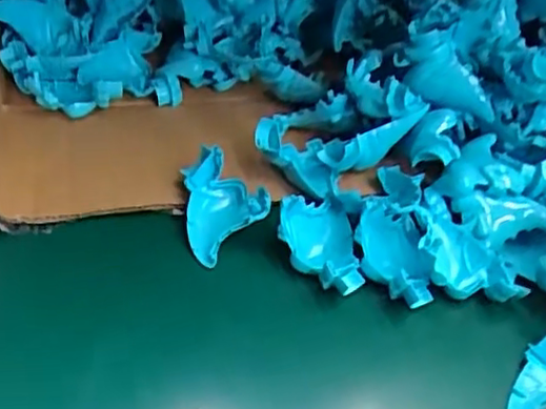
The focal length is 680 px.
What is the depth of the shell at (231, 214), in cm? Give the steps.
Edge pixels: (196, 260), (266, 190)
Physical size: about 6.1 cm
Size in pixels = sqrt((266 - 196)^2 + (260 - 190)^2) = 99 px
Depth = focal length * physical size / size in pixels = 680 * 6.1 / 99 = 41.9 cm
